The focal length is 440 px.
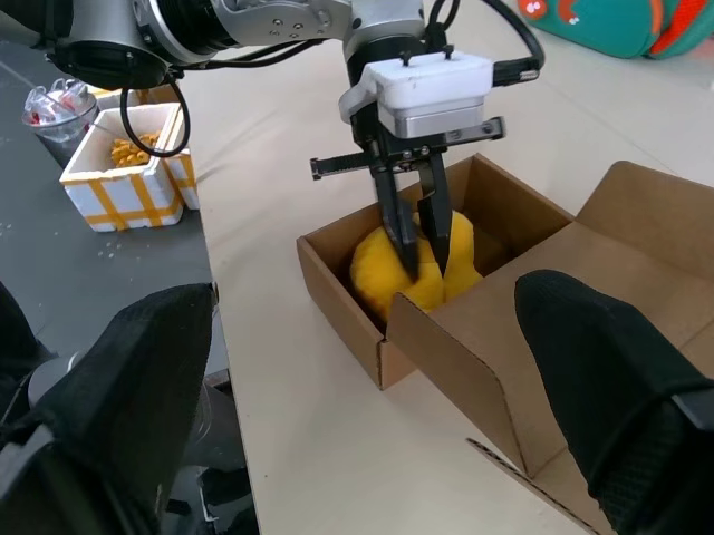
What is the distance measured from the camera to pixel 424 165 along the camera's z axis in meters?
0.25

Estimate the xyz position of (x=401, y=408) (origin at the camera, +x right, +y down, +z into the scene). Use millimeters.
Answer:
(29, 84, 257)

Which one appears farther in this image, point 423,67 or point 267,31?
point 267,31

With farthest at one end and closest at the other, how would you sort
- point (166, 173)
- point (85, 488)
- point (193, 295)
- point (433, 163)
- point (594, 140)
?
point (166, 173) > point (594, 140) > point (433, 163) > point (193, 295) > point (85, 488)

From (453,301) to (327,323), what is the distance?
0.322 ft

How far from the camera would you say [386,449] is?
0.24 metres

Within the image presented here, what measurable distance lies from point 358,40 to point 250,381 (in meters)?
0.21

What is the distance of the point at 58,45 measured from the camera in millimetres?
267

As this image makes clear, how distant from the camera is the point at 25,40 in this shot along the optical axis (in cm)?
26.5

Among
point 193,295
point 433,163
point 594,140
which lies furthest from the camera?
point 594,140

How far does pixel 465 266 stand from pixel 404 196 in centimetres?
5.7

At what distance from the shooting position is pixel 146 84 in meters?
0.30

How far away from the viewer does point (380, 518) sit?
22.2cm

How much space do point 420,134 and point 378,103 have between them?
2.6 centimetres

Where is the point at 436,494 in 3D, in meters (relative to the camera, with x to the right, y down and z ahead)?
(0.044, 0.119, 0.226)

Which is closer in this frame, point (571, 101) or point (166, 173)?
point (571, 101)

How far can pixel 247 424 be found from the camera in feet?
0.86

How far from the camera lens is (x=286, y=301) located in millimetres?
318

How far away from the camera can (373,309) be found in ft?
0.85

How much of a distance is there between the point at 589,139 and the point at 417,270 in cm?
30.5

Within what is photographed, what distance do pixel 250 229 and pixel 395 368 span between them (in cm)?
18.8

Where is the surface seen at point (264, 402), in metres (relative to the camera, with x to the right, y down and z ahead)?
(-0.054, 0.085, 0.269)

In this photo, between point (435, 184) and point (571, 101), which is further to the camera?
point (571, 101)
